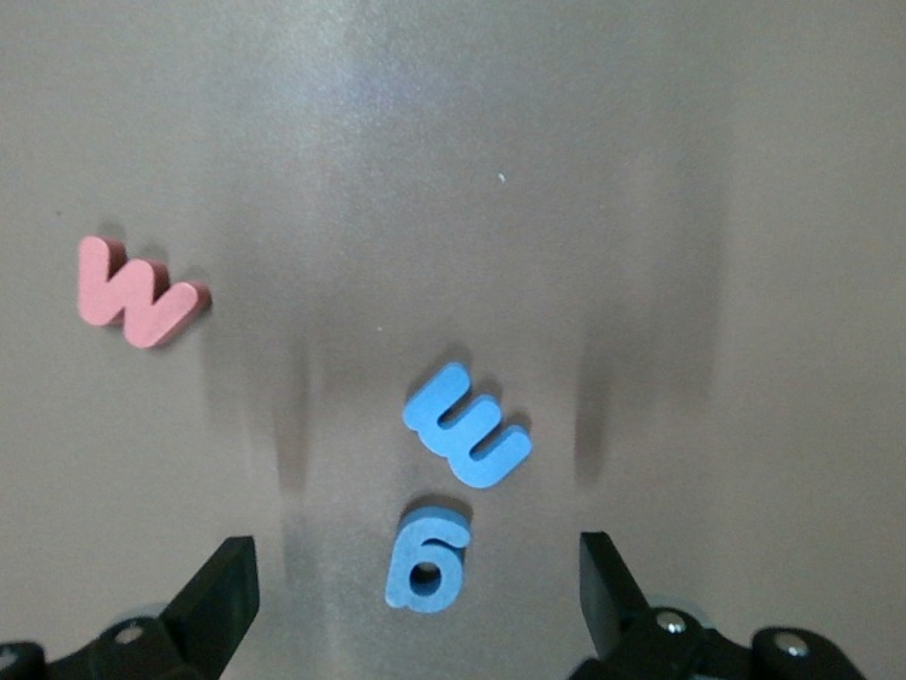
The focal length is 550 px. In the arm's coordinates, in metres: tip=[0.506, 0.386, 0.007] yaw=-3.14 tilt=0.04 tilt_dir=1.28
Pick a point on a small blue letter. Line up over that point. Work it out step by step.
Small blue letter: pixel (432, 537)
Spot straight below the gripper: (421, 533)
Offset right in the picture: about 0.003 m
Offset up in the picture: about -0.004 m
Picture right, in the arm's axes = (cos(yaw), sin(yaw)) = (cos(-3.14), sin(-3.14)) = (-1.000, -0.002)
Picture up, in the arm's axes = (-sin(yaw), cos(yaw)) = (0.002, -1.000)
Move = offset right * picture right + offset up * picture up = 0.003 * (-1.000, -0.002) + (-0.004) * (0.002, -1.000) = (-0.003, 0.004) m
Goal = tip + move = (0.506, 0.386) + (-0.003, 0.004) = (0.503, 0.390) m
Length of the move = sqrt((-0.003)^2 + 0.004^2) = 0.005 m
Lined up before moving (within 0.02 m)? 0.005 < 0.02, so yes
